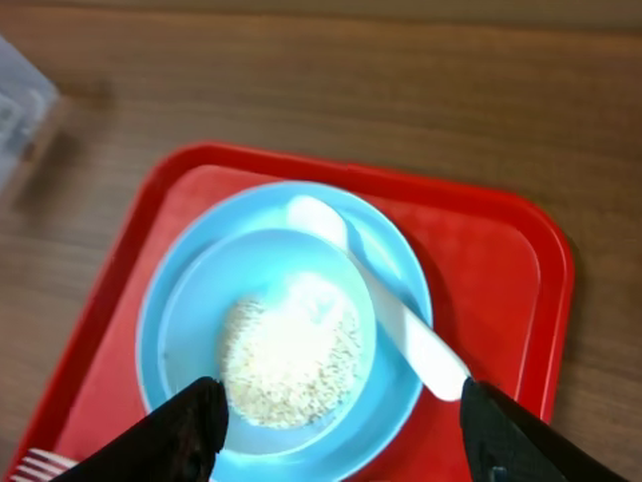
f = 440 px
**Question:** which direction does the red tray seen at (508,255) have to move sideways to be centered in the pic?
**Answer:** left

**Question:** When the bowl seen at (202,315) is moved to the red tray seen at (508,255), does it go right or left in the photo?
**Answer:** right

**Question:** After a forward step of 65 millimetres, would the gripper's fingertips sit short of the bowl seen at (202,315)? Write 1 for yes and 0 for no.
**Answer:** 1

